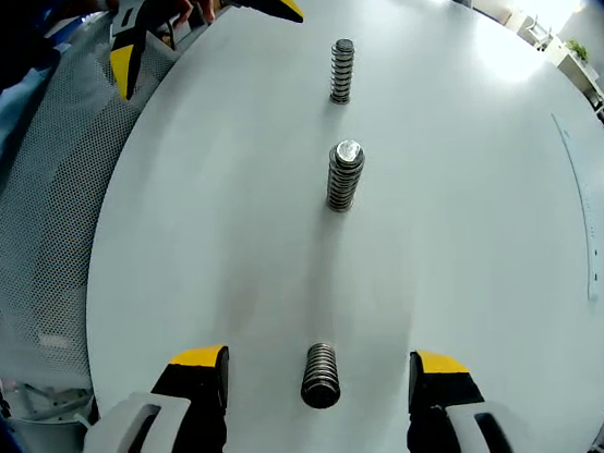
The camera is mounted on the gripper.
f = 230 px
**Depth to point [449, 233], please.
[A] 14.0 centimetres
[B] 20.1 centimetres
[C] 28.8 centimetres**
A

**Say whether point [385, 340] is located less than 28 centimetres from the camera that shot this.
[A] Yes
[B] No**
A

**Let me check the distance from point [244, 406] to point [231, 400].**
1.0 centimetres

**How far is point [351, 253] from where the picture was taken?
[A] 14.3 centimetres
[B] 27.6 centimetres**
A

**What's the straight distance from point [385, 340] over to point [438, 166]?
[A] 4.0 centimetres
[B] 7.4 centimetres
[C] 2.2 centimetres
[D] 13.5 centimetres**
D

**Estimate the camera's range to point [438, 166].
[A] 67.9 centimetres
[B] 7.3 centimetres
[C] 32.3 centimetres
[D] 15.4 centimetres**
D

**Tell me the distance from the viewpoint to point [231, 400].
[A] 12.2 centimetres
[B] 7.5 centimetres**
A

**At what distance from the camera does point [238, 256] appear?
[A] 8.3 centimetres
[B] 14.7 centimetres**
B

